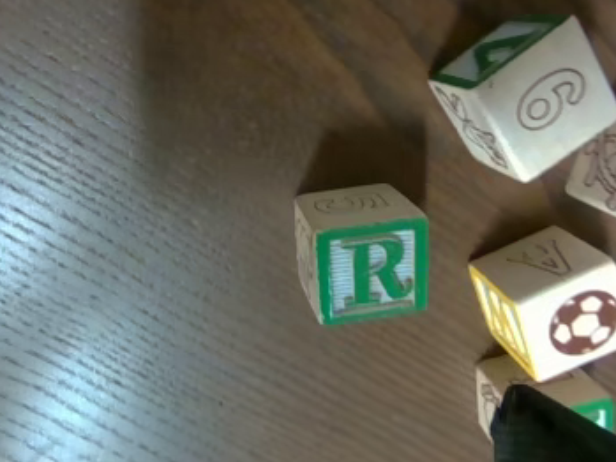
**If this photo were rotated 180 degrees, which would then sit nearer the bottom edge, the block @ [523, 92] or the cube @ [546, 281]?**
The block.

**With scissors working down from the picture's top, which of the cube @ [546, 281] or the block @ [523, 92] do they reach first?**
The block.

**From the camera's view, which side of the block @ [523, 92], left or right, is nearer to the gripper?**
Left.

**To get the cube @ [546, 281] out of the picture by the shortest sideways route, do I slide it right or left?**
Right.

